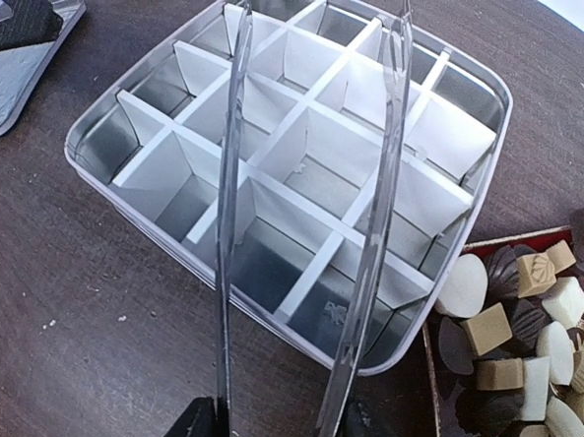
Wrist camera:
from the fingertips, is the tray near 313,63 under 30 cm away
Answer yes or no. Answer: Yes
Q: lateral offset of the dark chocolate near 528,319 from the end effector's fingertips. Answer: From here, 13.6 cm to the right.
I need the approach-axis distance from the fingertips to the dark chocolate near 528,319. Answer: About 4.8 cm, forward only.
